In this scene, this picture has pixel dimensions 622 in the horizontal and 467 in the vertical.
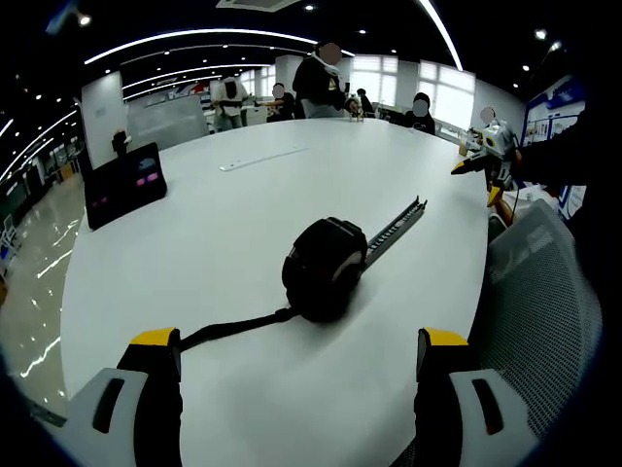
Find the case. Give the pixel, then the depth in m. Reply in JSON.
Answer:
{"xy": [325, 268], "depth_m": 0.154}

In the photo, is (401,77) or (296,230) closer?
(296,230)

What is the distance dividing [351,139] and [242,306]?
81.9cm

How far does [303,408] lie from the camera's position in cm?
12.5

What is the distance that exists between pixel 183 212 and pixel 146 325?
0.232 m

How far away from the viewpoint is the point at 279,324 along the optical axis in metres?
0.187

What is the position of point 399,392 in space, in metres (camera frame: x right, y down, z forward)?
(0.084, 0.139, 0.131)

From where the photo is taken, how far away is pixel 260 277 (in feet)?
0.764

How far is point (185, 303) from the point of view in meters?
0.196

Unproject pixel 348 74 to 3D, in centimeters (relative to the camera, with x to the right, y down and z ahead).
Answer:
(129.6, -493.9, 472.5)

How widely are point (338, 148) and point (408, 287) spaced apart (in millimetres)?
586

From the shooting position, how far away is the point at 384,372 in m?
0.148

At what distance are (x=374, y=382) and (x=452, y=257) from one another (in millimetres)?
233

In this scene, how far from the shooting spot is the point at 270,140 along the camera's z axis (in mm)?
742

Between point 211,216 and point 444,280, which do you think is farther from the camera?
point 211,216

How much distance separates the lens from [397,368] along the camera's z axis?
0.489ft

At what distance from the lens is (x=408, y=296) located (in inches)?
8.44

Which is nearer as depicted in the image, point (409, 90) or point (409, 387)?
point (409, 387)
